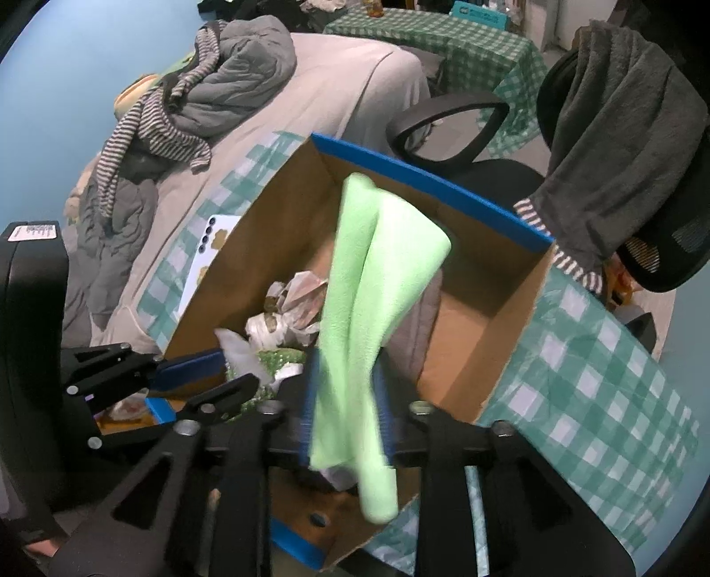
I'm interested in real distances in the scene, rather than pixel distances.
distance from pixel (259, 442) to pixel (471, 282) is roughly 25.0 centimetres
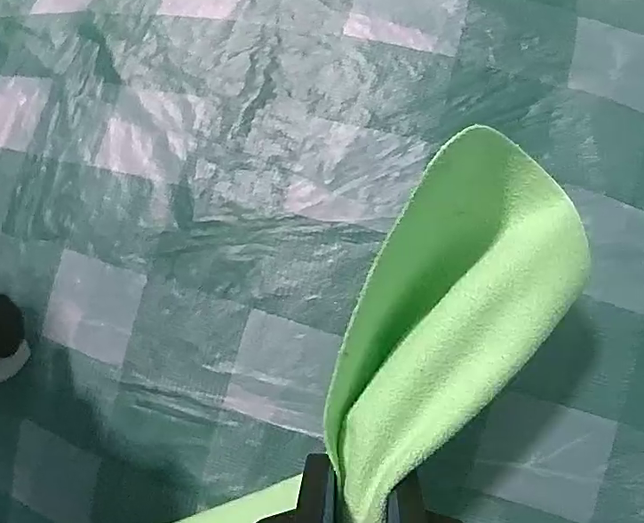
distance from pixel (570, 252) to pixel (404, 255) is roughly 3.5 centimetres
